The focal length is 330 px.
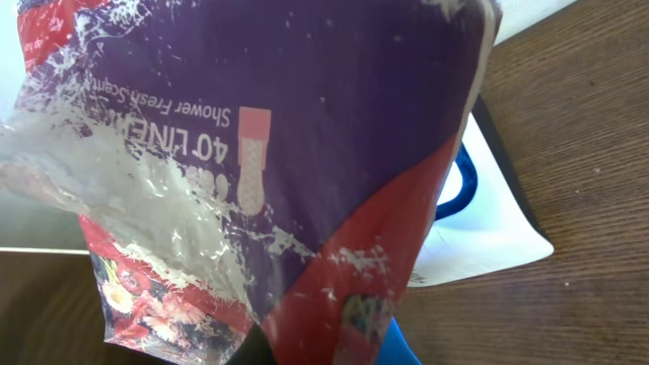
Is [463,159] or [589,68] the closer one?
[463,159]

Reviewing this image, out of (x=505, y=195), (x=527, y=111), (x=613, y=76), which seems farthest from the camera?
(x=527, y=111)

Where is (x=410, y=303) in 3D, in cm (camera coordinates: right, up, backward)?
(6.0, -8.3, -22.2)

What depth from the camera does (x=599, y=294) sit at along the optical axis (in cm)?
15.4

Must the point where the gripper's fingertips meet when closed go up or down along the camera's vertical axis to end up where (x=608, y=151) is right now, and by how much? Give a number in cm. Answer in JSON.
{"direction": "up", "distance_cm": 5.0}

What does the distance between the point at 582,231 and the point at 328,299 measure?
0.168 metres

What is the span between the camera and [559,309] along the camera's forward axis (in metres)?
0.164

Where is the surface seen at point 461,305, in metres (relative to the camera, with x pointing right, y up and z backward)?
(0.085, -0.075, -0.198)

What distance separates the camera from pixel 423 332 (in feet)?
0.694

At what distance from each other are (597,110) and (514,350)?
0.133 meters

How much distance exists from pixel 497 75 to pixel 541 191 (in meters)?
0.079

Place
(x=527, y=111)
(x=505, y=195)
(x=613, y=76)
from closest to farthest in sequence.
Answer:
(x=505, y=195) → (x=613, y=76) → (x=527, y=111)

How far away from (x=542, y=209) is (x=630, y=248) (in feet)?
0.127

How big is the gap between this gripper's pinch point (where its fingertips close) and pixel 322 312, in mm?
39

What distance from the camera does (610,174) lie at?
16.0cm

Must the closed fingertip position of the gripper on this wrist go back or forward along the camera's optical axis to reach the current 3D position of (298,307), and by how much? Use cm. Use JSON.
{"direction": "back", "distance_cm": 3.7}

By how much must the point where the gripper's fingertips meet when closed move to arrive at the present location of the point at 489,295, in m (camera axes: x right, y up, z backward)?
(0.097, -0.031, -0.093)

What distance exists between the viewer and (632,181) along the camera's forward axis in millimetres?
154

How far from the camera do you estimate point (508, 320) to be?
0.586 feet

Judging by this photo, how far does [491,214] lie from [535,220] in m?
0.058

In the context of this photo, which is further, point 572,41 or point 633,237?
point 572,41

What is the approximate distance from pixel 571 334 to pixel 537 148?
0.317 ft

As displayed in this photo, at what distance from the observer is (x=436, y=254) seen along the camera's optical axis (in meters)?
0.165

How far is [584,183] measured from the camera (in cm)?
16.7

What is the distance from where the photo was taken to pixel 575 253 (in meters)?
0.164

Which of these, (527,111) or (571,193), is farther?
(527,111)

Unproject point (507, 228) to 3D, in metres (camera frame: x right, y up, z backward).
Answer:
(0.083, -0.021, -0.146)
